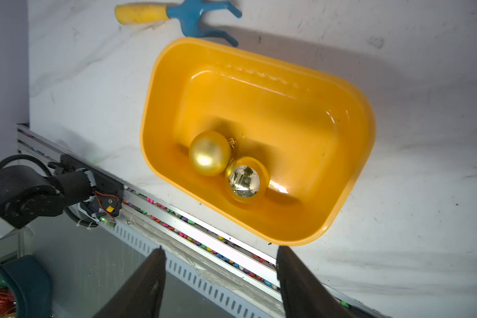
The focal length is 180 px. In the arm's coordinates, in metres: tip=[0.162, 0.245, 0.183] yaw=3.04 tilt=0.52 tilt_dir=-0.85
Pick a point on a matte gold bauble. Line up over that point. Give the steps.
Matte gold bauble: pixel (209, 152)
Spot straight below the gripper: (264, 185)
Offset right in the image ≈ -0.072 m
Offset up in the image ≈ 0.037 m
Image right, in the arm's axes = (cos(yaw), sin(yaw)) = (cos(3.04), sin(3.04)) = (-0.995, 0.101)
Image up, in the arm's axes = (-sin(yaw), cos(yaw)) = (-0.101, -0.995)
Move = offset right * image right + offset up * image up = -0.072 * (-0.995, 0.101) + 0.037 * (-0.101, -0.995) = (0.068, -0.044) m
Goal = tip + move = (0.162, 0.245) + (0.068, -0.044) = (0.230, 0.201) m
Length of the move = sqrt(0.068^2 + (-0.044)^2) = 0.081 m
Lined up before moving (within 0.02 m)? 0.081 >= 0.02, so no
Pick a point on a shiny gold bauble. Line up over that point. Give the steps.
Shiny gold bauble: pixel (244, 180)
Spot straight below the gripper: (264, 185)
Offset right in the image ≈ -0.025 m
Offset up in the image ≈ 0.006 m
Image right, in the arm's axes = (cos(yaw), sin(yaw)) = (cos(3.04), sin(3.04)) = (-0.995, 0.101)
Image up, in the arm's axes = (-sin(yaw), cos(yaw)) = (-0.101, -0.995)
Move = offset right * image right + offset up * image up = -0.025 * (-0.995, 0.101) + 0.006 * (-0.101, -0.995) = (0.024, -0.008) m
Goal = tip + move = (0.162, 0.245) + (0.024, -0.008) = (0.186, 0.237) m
Length of the move = sqrt(0.024^2 + (-0.008)^2) = 0.025 m
Lined up before moving (within 0.02 m)? 0.025 >= 0.02, so no
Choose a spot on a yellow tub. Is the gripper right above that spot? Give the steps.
Yellow tub: pixel (354, 90)
Spot straight below the gripper: (264, 185)
Offset right in the image ≈ 0.079 m
Offset up in the image ≈ 0.096 m
Image right, in the arm's axes = (cos(yaw), sin(yaw)) = (cos(3.04), sin(3.04)) = (-0.995, 0.101)
Image up, in the arm's axes = (-sin(yaw), cos(yaw)) = (-0.101, -0.995)
Move = offset right * image right + offset up * image up = 0.079 * (-0.995, 0.101) + 0.096 * (-0.101, -0.995) = (-0.088, -0.088) m
Goal = tip + move = (0.162, 0.245) + (-0.088, -0.088) = (0.074, 0.157) m
Length of the move = sqrt((-0.088)^2 + (-0.088)^2) = 0.124 m
Lined up (within 0.02 m)? 0.124 >= 0.02, so no
